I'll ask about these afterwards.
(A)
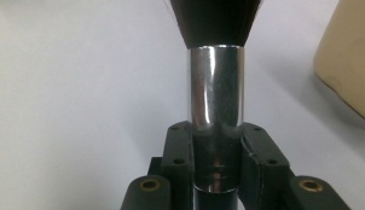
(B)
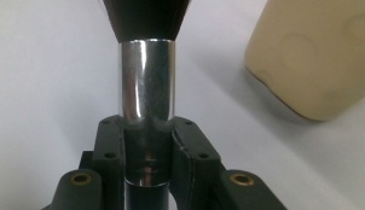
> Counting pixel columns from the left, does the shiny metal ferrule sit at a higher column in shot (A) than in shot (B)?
yes
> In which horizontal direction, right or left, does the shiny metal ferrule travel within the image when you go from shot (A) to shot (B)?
left
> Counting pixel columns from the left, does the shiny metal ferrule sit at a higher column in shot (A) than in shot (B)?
yes
